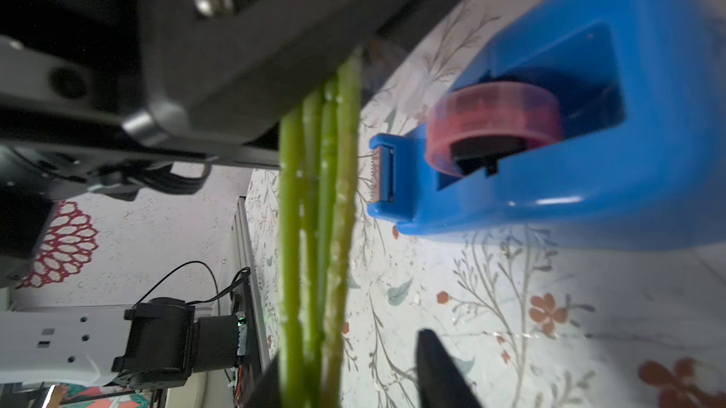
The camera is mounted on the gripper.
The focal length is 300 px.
Is it a move to the right to line the TCP up with the tape @ (491, 117)? Answer yes or no. Yes.
Along the gripper's forward direction, how far do the fingertips have left to the tape @ (491, 117), in centimetres? The along-axis distance from the fingertips to the tape @ (491, 117) works out to 1.3 cm.
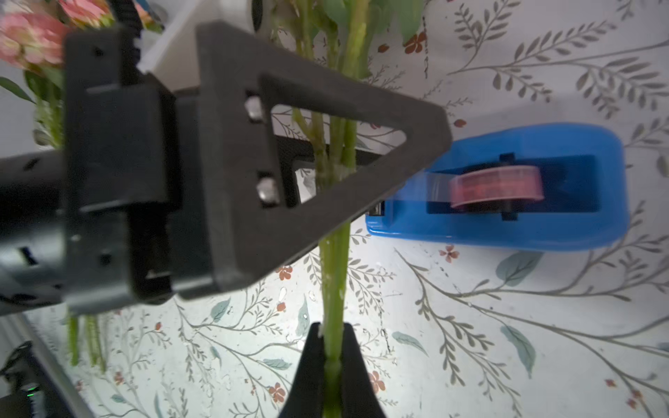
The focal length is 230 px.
Is it a move to the right to line the TCP up with the tape dispenser @ (542, 232)? Answer yes or no. Yes.
Along the gripper's forward direction, how far do the fingertips have left to the tape dispenser @ (542, 232), in centimetres? The along-axis distance from the fingertips to the tape dispenser @ (542, 232) works out to 2.5 cm.
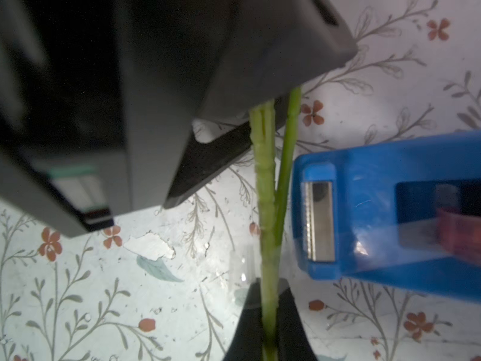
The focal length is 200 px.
Is it a move to the right to line the TCP up with the blue tape dispenser @ (390, 175)? Answer yes or no. Yes.
Along the gripper's forward direction, how far do the fingertips have left to the blue tape dispenser @ (390, 175), in centimetres? The along-axis distance from the fingertips to the blue tape dispenser @ (390, 175) works out to 0.6 cm.
